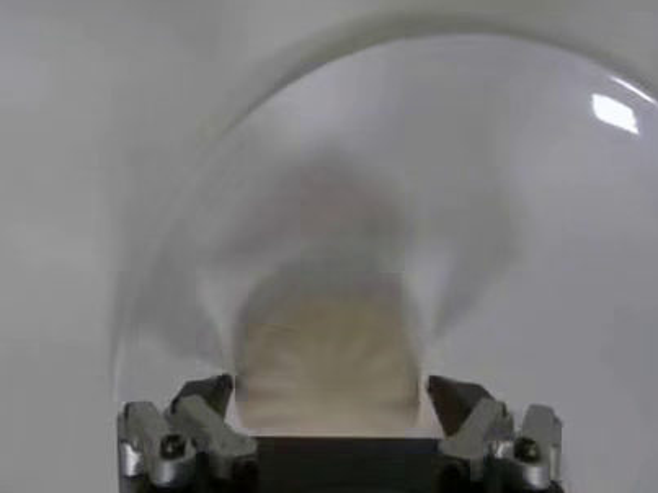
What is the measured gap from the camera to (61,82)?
0.785 feet

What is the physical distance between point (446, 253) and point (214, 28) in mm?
152

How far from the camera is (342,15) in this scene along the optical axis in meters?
0.257

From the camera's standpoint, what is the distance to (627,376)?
27.0 centimetres

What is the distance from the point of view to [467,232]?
258mm

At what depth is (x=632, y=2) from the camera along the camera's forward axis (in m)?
0.278

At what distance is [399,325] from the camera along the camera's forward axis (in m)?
0.260

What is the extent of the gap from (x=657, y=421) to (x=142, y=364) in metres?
0.254

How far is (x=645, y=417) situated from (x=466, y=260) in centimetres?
12.3

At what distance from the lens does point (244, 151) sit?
0.792 ft

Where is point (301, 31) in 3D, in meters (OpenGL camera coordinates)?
(-0.013, 0.101, -0.254)

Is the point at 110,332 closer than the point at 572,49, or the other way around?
the point at 110,332

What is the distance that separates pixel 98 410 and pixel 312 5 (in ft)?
0.697

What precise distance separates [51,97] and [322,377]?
0.596 feet

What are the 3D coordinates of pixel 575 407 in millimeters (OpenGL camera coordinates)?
(121, -79, -265)

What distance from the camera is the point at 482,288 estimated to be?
26.0cm

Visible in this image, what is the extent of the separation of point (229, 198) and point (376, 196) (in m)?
0.068

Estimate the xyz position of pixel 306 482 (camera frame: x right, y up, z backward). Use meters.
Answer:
(-0.006, -0.065, -0.144)

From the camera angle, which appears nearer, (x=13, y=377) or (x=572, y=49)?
(x=13, y=377)

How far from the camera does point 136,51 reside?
244 millimetres
